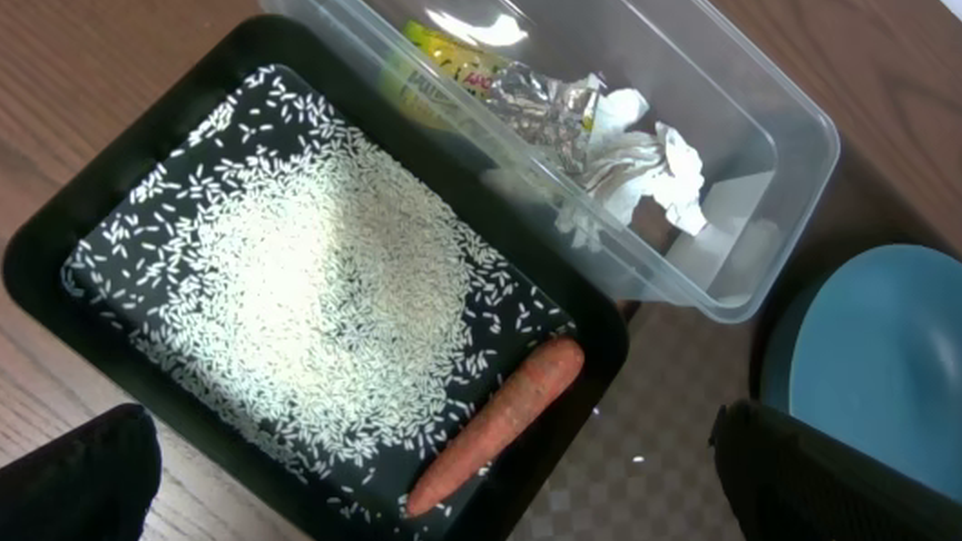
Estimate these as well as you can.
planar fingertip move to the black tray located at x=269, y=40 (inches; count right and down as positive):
-3.5, -0.8
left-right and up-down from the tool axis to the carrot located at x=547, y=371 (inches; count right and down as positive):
2.5, 5.6
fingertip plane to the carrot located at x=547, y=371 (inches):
7.2
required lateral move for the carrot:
right
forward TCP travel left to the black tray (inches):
10.3
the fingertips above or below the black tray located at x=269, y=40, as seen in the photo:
below
